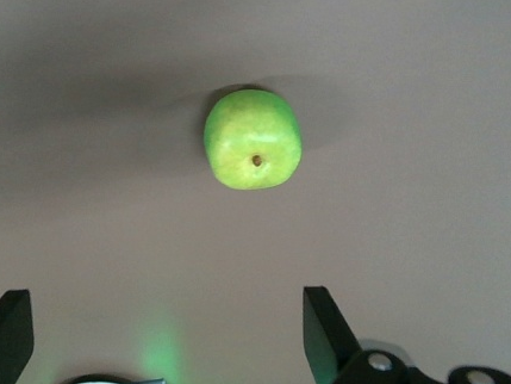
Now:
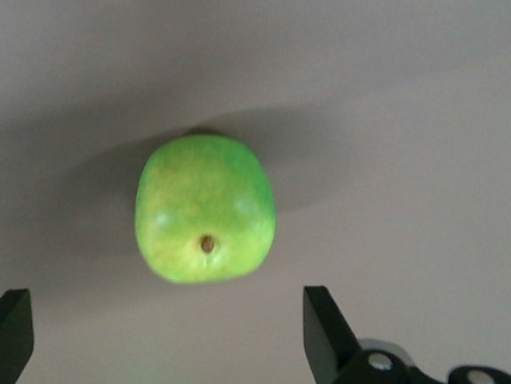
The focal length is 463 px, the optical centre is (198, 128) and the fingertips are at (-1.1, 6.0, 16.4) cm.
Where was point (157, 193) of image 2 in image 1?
[229, 124]
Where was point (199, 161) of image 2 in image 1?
[257, 104]
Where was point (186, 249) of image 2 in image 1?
[244, 163]
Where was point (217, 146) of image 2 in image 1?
[267, 96]
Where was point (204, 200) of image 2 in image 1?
[261, 129]
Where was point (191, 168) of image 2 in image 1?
[252, 109]
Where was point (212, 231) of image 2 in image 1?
[262, 151]
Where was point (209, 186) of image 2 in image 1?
[264, 120]
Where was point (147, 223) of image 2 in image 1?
[220, 143]
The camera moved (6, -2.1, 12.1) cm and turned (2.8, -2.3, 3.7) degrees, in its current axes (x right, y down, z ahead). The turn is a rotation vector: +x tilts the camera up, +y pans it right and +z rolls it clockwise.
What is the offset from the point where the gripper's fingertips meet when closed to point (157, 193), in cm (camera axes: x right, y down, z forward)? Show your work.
Same point in image 1: (229, 124)
Lens distortion: small
With the camera's turn undone = (229, 124) rotated by (-2.8, 2.3, -3.7) degrees = (248, 144)
Parallax in x = 248 - 157 = 91 px
Pixels from centre = 248 - 198 = 50 px
Depth = (focal length * move right - pixels from centre * move ahead) / parallax = (463 * 6 - 50 * 12.1) / 91 = (2778 - 605) / 91 = 2173 / 91 = 23.9 cm
Right of the camera = (x - centre x) * depth / focal length = (157 - 198) * 23.9 / 463 = -2.1 cm
Down from the camera = (y - centre y) * depth / focal length = (193 - 128) * 23.9 / 463 = 3.4 cm
Offset = (right, down, depth) - fingertips = (-2.1, 3.4, 23.9) - (-1.1, 6.0, 16.4) = (-1.0, -2.6, 7.5) cm
Between the fingers? no
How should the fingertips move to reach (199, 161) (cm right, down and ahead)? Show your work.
Same point in image 1: (257, 104)
Lens distortion: small
With the camera's turn undone = (257, 104) rotated by (-2.8, 2.3, -3.7) degrees = (275, 122)
Parallax in x = 275 - 199 = 76 px
Pixels from centre = 275 - 198 = 77 px
Depth = (focal length * move right - pixels from centre * move ahead) / parallax = (463 * 6 - 77 * 12.1) / 76 = (2778 - 931.7) / 76 = 1846.3 / 76 = 24.3 cm
Right of the camera = (x - centre x) * depth / focal length = (199 - 198) * 24.3 / 463 = 0.1 cm
Down from the camera = (y - centre y) * depth / focal length = (161 - 128) * 24.3 / 463 = 1.7 cm
Offset = (right, down, depth) - fingertips = (0.1, 1.7, 24.3) - (-1.1, 6.0, 16.4) = (1.2, -4.3, 7.9) cm
Between the fingers? no
